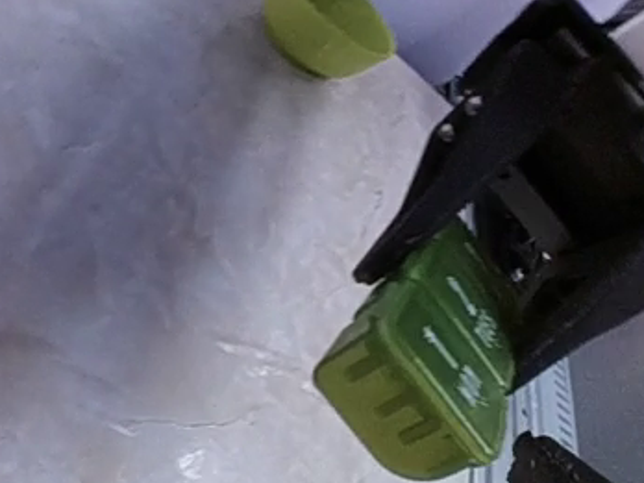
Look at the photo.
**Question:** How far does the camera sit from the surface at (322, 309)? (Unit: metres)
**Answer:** 0.346

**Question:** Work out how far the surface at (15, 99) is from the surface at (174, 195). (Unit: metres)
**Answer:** 0.089

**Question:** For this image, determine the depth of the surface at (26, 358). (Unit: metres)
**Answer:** 0.213

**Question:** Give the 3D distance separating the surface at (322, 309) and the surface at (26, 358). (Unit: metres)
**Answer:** 0.168

